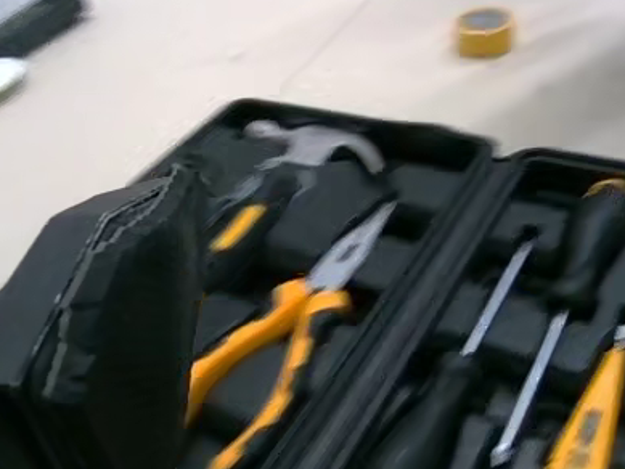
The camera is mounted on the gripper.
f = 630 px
Out of the screwdrivers @ (537, 373) and the point at (455, 45), which is closer in?
A. the point at (455, 45)
B. the screwdrivers @ (537, 373)
B. the screwdrivers @ (537, 373)
Is the camera closer to the point at (320, 269) than to the point at (349, 432)?
A. No
B. Yes
A. No
How much distance separates the camera from the point at (516, 322)?
A. 14 centimeters
B. 41 centimeters
C. 8 centimeters
D. 24 centimeters
D. 24 centimeters
